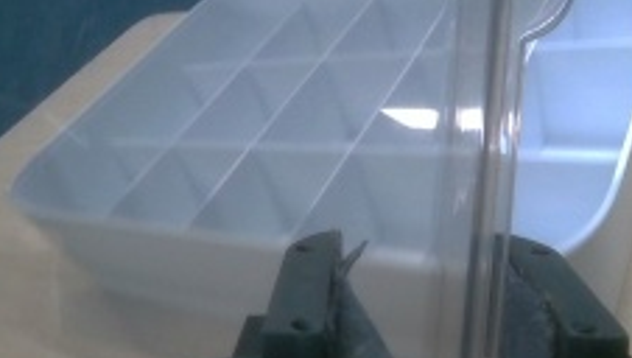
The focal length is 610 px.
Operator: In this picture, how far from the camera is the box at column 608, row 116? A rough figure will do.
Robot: The camera depth at the box at column 608, row 116 is 304 mm.
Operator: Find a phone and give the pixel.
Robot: I don't see the phone anywhere in the frame.
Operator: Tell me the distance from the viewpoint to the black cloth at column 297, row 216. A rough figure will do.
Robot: The camera can't see the black cloth from here.
